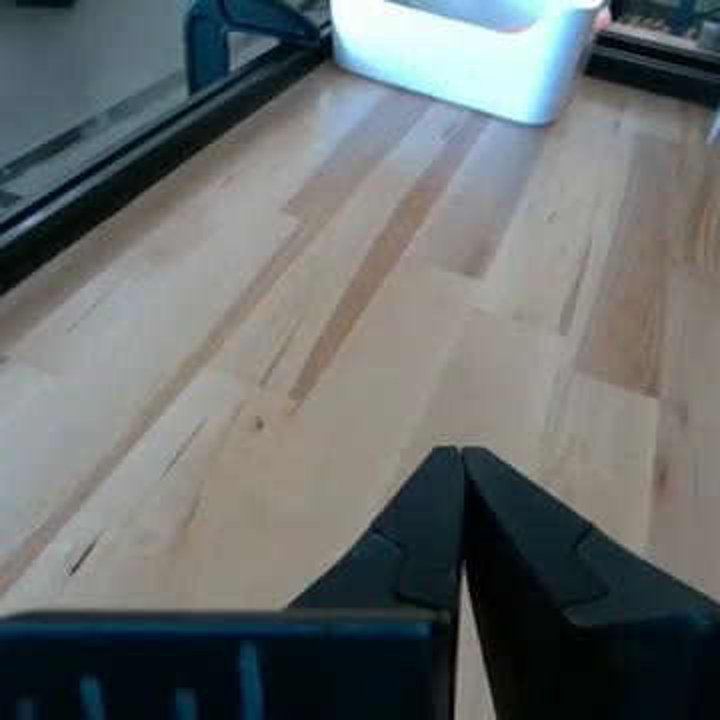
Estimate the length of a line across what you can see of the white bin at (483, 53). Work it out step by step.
Real span ≈ 18.1 cm
Edges: (337, 62), (585, 62)
Apparent span = 585 − 337 = 248 px
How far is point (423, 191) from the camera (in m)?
0.384
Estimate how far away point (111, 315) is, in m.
0.278
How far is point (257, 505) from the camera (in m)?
0.219
